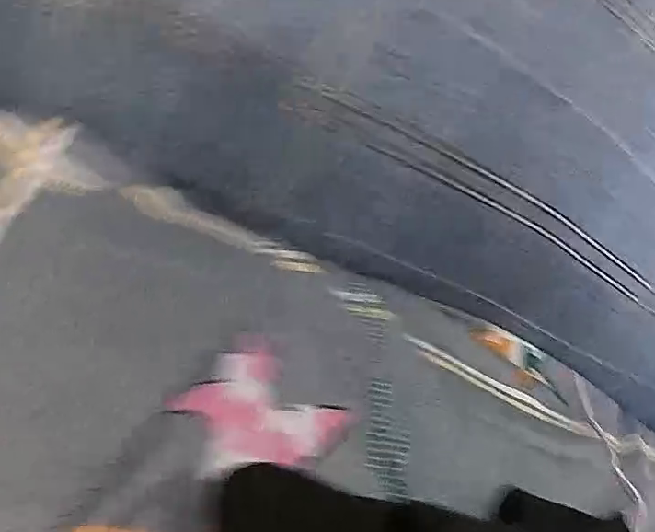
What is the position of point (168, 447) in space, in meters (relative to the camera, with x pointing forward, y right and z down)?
(0.210, -0.065, 0.067)

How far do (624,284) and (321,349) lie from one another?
0.847 feet

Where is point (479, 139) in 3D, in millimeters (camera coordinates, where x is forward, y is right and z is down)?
(329, 87, -79)

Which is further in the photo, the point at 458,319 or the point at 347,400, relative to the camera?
the point at 458,319

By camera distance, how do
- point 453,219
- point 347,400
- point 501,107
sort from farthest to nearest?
point 453,219 → point 501,107 → point 347,400

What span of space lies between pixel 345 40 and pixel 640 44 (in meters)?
0.187

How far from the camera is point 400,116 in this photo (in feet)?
1.033

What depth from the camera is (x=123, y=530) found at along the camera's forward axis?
173mm

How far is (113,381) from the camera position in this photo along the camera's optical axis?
0.220 m

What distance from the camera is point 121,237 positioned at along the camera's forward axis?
276 millimetres

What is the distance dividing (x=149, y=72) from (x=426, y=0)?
147 mm

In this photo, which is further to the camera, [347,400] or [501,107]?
[501,107]

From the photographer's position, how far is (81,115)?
0.944 ft

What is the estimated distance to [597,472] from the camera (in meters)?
0.367

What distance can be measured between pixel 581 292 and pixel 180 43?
13.02 inches

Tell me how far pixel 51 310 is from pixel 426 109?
22.0 cm

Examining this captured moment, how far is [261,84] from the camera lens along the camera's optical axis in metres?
0.294

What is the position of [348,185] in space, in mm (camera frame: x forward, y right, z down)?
(336, 11, -48)

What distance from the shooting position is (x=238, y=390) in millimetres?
250

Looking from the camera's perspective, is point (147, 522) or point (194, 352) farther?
point (194, 352)

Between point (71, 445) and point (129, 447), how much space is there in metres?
0.024

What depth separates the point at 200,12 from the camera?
0.876ft

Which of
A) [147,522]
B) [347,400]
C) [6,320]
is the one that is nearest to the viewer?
[147,522]
